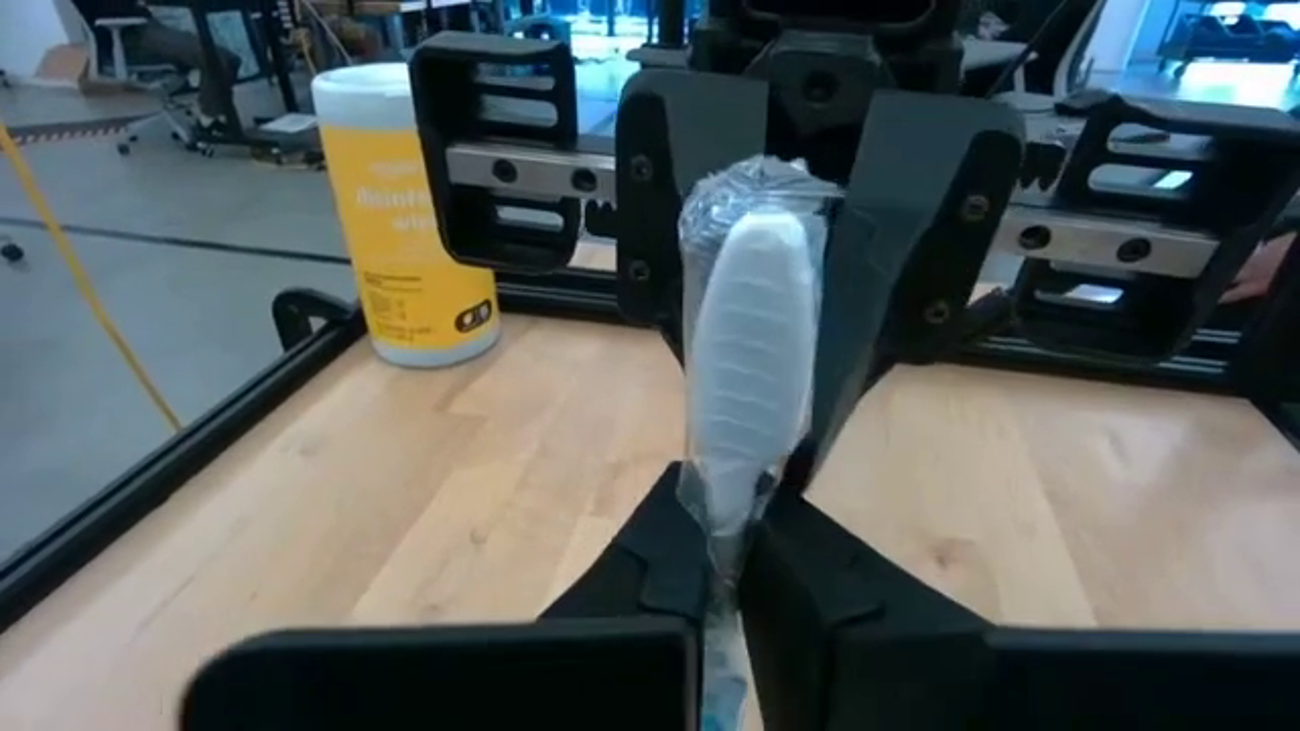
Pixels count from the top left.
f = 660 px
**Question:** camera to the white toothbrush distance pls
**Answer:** 8 centimeters

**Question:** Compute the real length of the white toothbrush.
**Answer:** 4 centimeters

